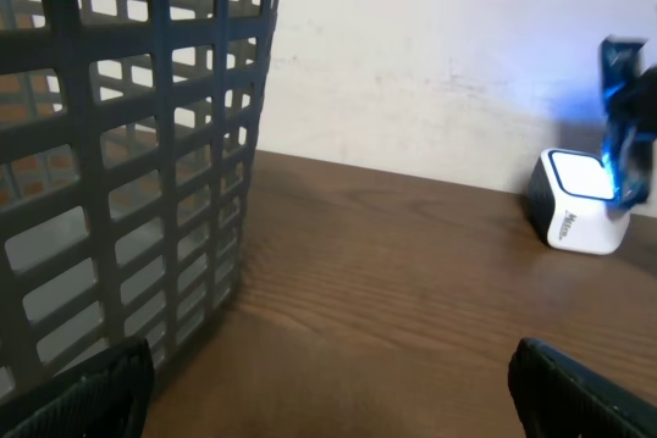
in this photo, which way does the white barcode scanner have to slide to end up at the large grey plastic basket at (77, 175): right or left?
left
Fingers open to 3 in. Is the white barcode scanner too wide for them? Write 1 for yes and 0 for no.
1
To reach where the large grey plastic basket at (77, 175) sits, must the white barcode scanner move closer to the camera or farther from the camera?
closer
